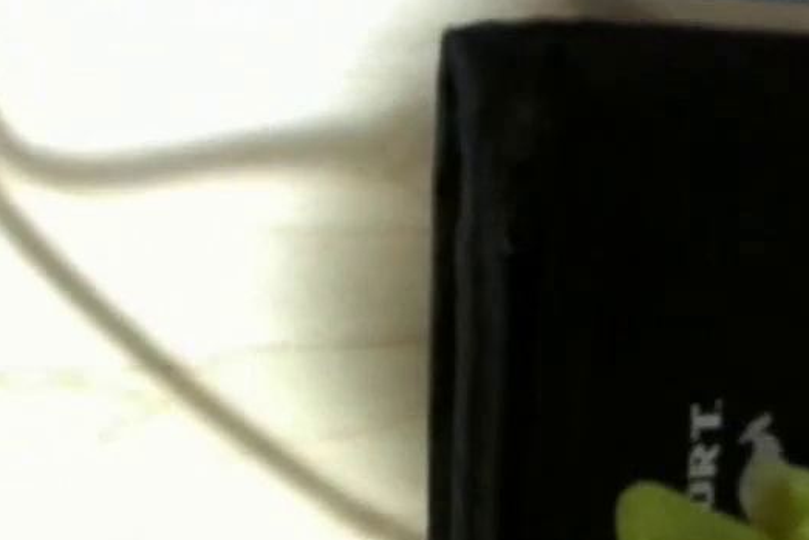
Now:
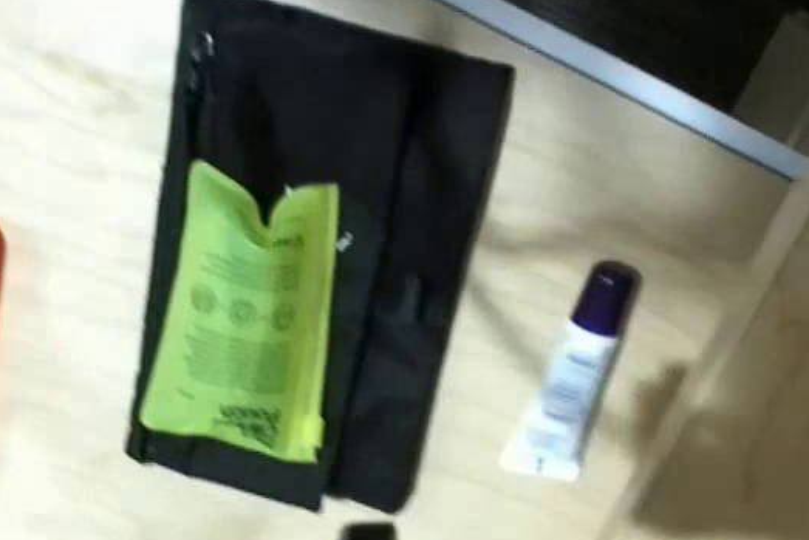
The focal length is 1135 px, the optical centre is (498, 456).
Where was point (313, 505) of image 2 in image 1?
out of view
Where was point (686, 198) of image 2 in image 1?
out of view
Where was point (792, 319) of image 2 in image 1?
out of view
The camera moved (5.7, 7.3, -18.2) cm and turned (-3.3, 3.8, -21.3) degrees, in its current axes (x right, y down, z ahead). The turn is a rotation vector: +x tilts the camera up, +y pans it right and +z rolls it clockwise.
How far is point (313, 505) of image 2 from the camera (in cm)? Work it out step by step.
Match in image 1: out of view, so can't triangulate
Estimated depth: about 40.9 cm
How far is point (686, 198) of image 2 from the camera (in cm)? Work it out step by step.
Match in image 1: out of view, so can't triangulate
Estimated depth: about 36.9 cm
